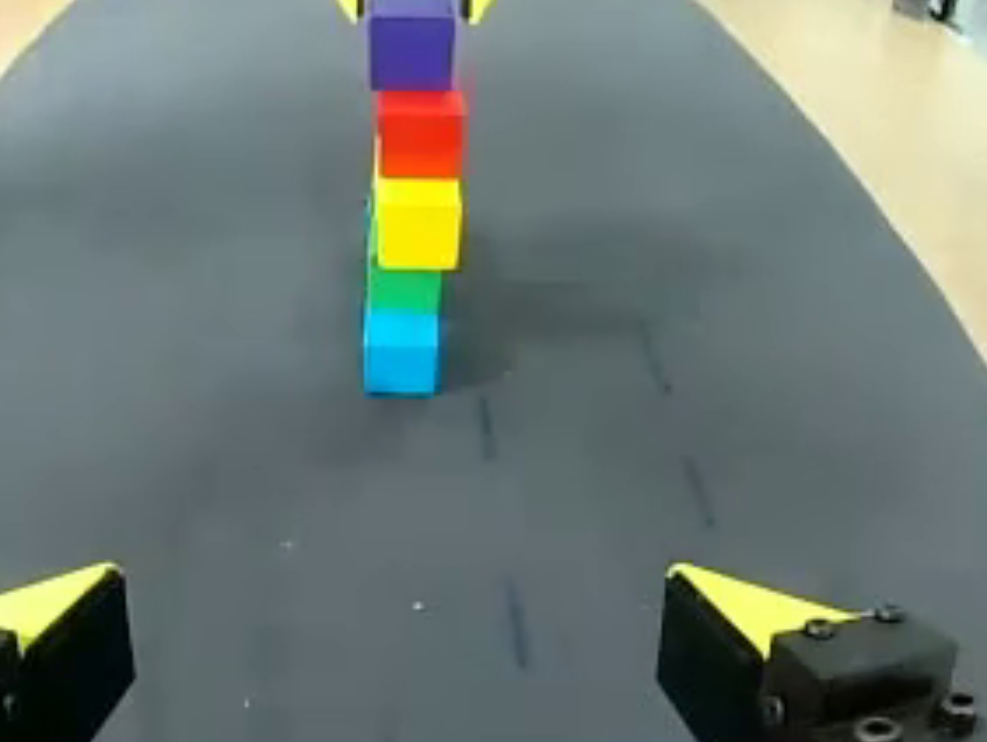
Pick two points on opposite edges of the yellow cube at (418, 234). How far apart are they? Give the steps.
True size ≈ 3.4 cm
Opposite edges: (418, 180), (418, 271)
Size in pixels = 271 - 180 = 91 px
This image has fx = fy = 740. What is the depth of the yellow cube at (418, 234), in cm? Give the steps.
Distance from the camera = focal length × true size / size in pixels = 740 × 3.4 / 91 = 27.6 cm
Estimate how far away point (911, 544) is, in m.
0.255
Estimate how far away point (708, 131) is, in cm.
49.8
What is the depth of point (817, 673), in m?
0.060
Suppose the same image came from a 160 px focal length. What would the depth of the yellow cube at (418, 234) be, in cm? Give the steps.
Distance from the camera = focal length × true size / size in pixels = 160 × 3.4 / 91 = 6.0 cm
